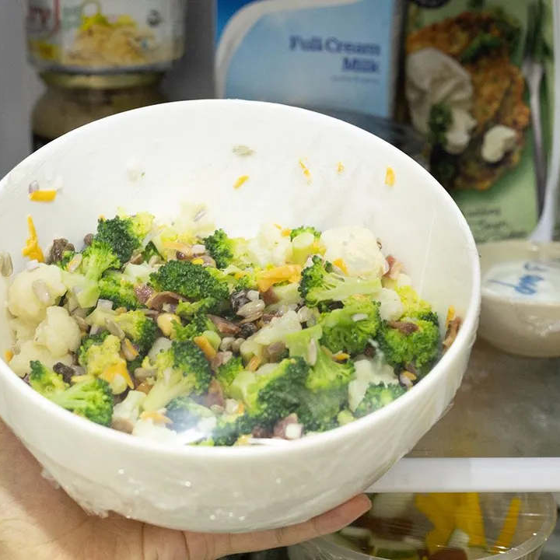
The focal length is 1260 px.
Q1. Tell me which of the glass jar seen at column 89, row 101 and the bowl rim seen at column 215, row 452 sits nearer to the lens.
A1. the bowl rim

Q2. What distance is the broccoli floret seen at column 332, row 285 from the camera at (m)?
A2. approximately 0.561 m

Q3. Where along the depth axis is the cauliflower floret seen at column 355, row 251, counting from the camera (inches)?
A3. approximately 22.6 in

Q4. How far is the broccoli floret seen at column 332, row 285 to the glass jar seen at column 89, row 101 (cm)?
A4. approximately 27.3 cm

